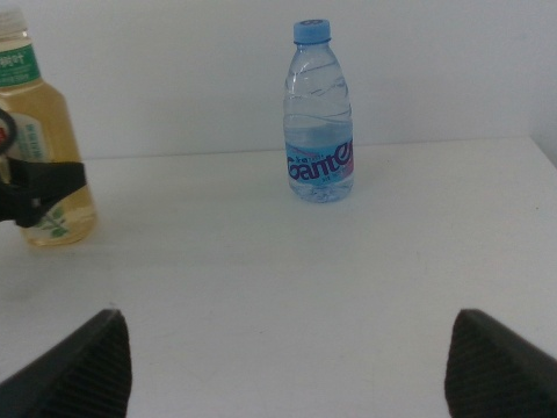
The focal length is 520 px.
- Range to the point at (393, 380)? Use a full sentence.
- The depth of the point at (393, 380) is 320 mm.
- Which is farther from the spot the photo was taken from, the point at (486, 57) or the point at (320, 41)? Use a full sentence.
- Of the point at (486, 57) and the point at (320, 41), the more remote from the camera is the point at (486, 57).
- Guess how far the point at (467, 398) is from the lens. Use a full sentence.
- In camera coordinates, the point at (467, 398) has a depth of 110 mm.
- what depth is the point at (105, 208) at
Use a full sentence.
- Relative to the camera, the point at (105, 208) sits at a depth of 539 mm.
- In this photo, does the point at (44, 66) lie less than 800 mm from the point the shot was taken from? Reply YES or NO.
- YES
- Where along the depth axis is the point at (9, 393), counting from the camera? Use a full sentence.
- Looking through the camera, the point at (9, 393) is about 79 mm away.
